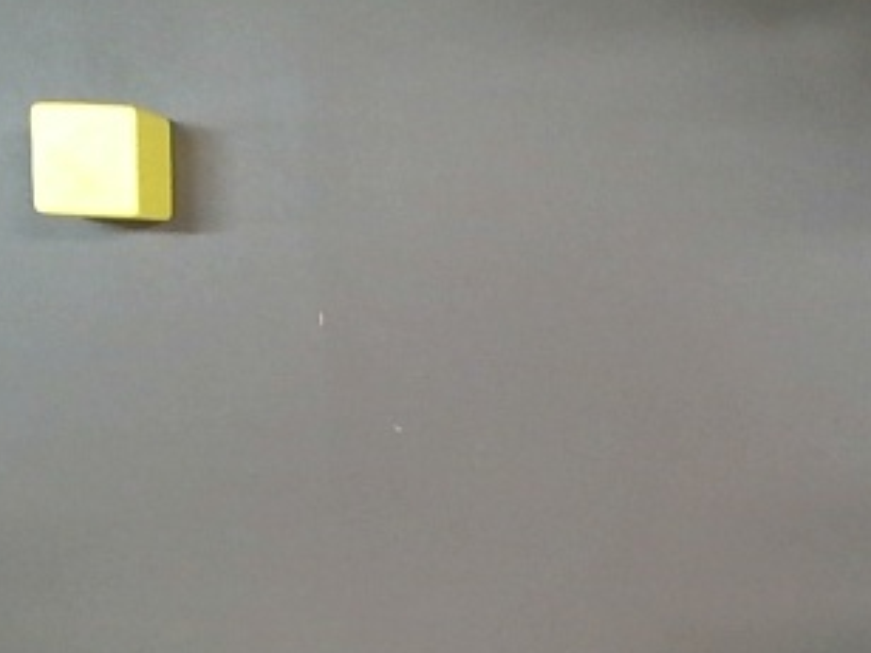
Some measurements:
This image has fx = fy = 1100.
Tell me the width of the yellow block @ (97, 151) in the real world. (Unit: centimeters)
Roughly 6.3 cm.
